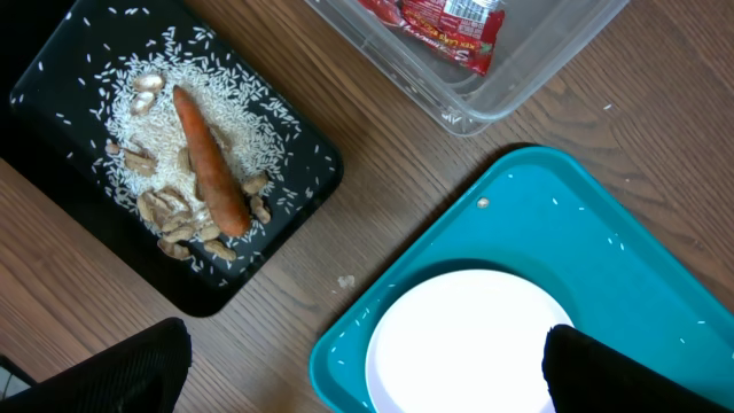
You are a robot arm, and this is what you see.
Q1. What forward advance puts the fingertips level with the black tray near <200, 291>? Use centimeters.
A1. about 19.6cm

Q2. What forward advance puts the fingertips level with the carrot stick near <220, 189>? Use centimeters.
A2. about 20.4cm

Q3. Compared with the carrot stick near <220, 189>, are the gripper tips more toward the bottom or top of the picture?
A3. bottom

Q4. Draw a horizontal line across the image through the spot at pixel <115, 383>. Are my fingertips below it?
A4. no

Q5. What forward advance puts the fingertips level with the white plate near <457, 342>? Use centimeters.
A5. about 17.6cm

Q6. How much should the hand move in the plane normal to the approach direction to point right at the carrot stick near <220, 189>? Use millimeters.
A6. left by 119mm, down by 46mm

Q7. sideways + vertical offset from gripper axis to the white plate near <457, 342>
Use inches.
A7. right by 3.1in, down by 7.2in

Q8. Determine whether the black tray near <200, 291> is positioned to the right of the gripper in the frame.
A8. no

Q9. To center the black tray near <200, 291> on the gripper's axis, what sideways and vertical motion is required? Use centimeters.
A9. left by 15.2cm, down by 14.3cm

